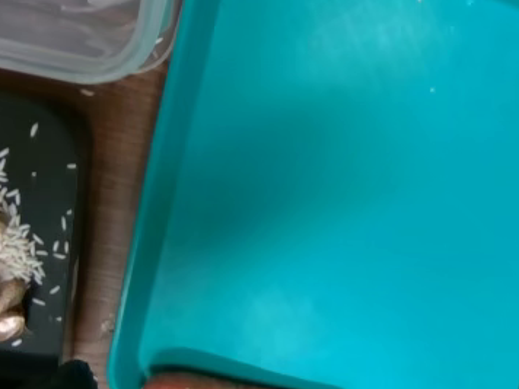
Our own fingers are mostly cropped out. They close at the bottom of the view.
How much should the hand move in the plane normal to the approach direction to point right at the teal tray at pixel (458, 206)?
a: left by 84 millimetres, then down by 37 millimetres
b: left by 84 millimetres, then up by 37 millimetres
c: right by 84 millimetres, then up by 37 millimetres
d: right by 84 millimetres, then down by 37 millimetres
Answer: d
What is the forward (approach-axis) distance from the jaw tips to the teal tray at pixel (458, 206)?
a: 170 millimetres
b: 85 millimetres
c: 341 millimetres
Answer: a
